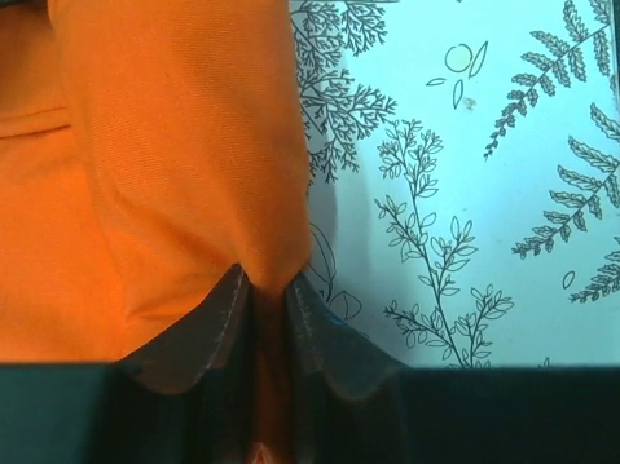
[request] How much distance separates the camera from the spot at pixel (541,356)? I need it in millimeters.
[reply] 149 mm.
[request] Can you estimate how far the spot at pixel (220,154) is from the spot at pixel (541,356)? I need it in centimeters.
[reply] 10.6 cm.
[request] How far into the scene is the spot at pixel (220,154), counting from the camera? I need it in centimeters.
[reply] 12.4 cm.
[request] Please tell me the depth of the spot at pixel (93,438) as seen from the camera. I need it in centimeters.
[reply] 3.2 cm.
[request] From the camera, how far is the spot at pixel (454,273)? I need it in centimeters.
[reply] 15.0 cm.
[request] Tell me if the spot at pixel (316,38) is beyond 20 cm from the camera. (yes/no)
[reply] No.
